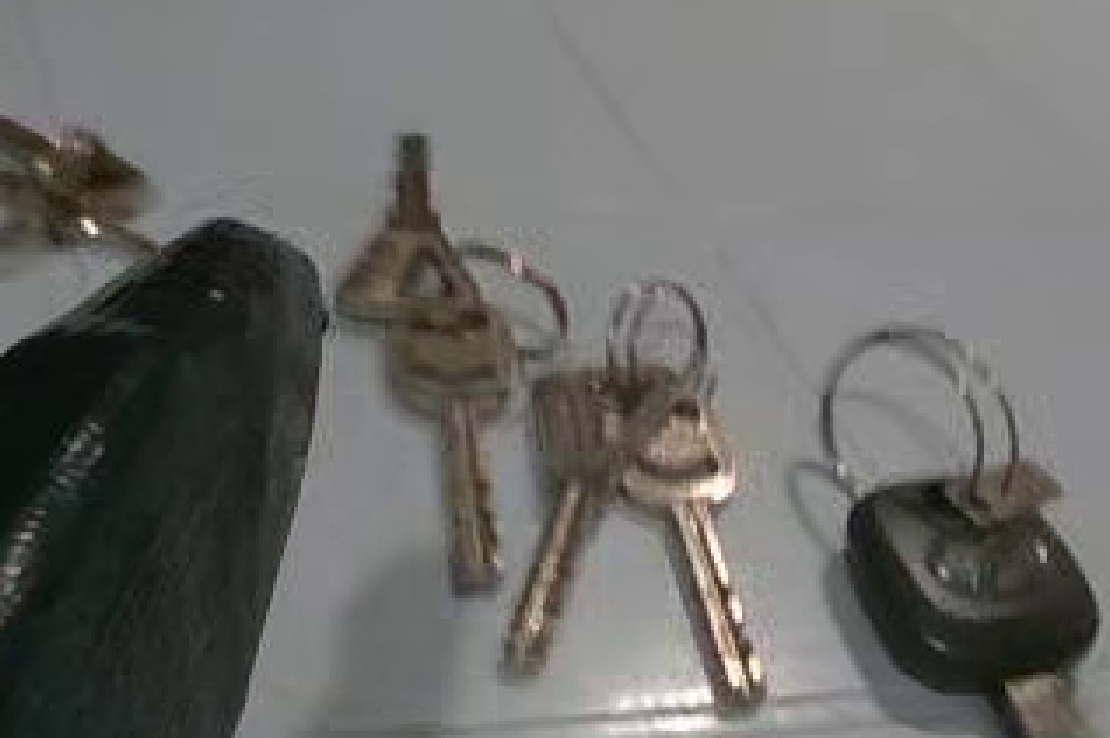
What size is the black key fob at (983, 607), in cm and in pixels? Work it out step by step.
Physical size ~ 3.0 cm
Endpoints: (921, 484), (1017, 675)
Size in pixels = sqrt((1017 - 921)**2 + (675 - 484)**2) = 214 px
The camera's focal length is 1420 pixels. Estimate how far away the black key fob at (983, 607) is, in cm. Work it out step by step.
Depth = focal length * physical size / size in pixels = 1420 * 3.0 / 214 = 19.9 cm
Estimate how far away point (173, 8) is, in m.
0.289
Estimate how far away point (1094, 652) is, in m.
0.208
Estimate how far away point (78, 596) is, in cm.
6.3
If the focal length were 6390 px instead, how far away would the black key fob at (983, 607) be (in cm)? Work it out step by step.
Depth = focal length * physical size / size in pixels = 6390 * 3.0 / 214 = 89.6 cm
